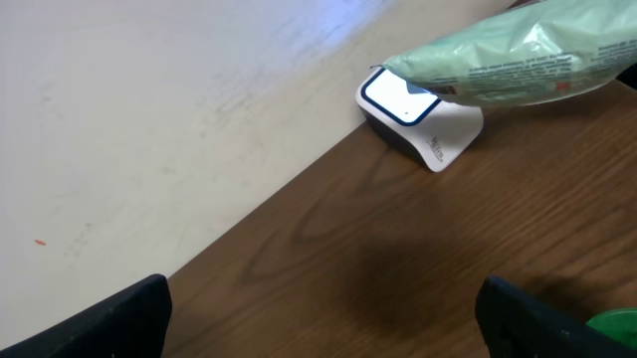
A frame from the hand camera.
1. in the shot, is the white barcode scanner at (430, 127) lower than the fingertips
No
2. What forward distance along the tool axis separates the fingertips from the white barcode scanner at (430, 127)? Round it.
~10 inches
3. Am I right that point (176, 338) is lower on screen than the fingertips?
Yes
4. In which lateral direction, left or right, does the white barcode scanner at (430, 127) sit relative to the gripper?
Right
